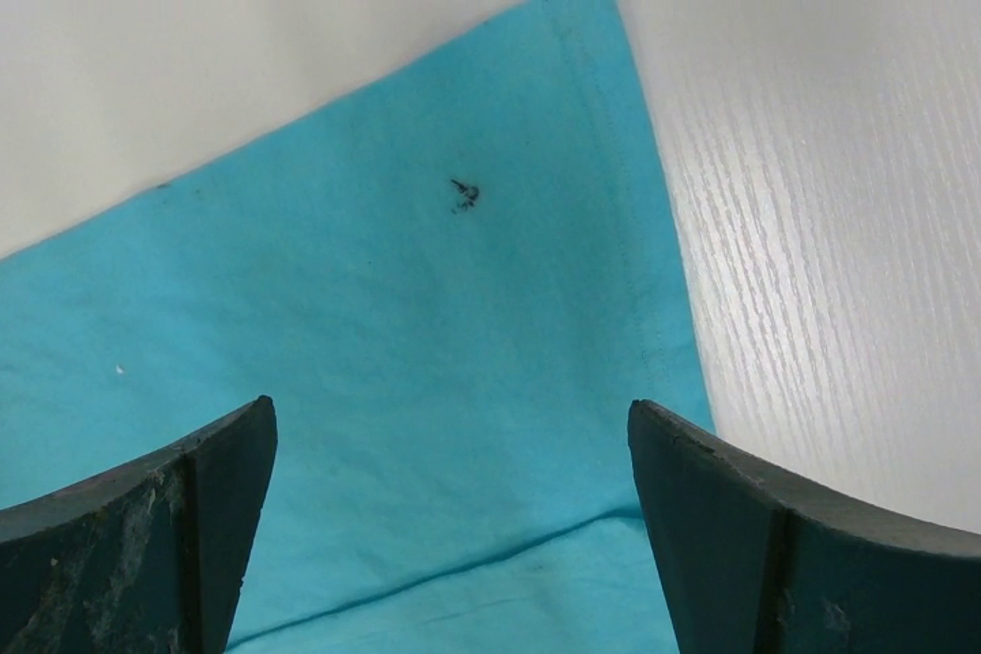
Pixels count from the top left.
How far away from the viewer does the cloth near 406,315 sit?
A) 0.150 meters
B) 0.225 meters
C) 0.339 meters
B) 0.225 meters
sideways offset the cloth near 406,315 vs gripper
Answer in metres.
0.019 meters left.
